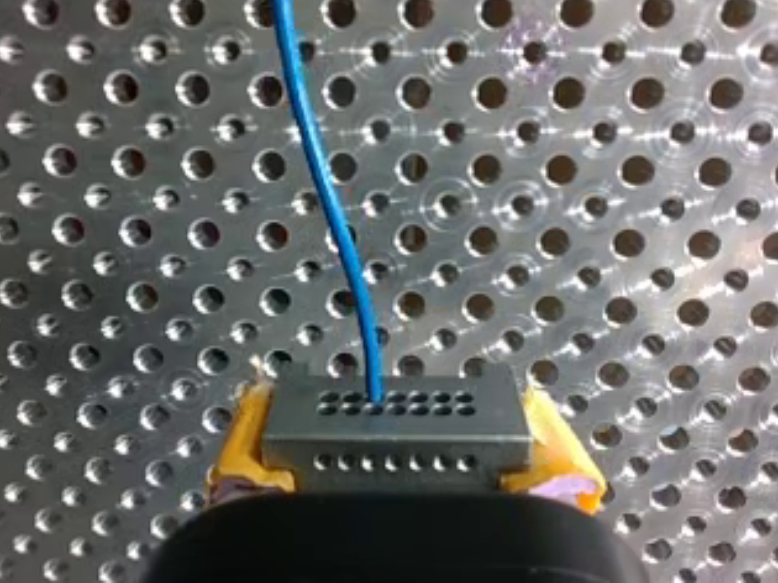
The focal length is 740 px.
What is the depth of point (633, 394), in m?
0.223
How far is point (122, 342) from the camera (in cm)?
22.9
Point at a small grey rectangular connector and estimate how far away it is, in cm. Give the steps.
Position in the image: (438, 440)
Edge pixels: (267, 428), (527, 428)
Apparent size = 527 - 267 = 260 px
Actual size ≈ 4.0 cm
Depth = focal length * actual size / apparent size = 740 * 4.0 / 260 = 11.4 cm
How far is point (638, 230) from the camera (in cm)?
20.7
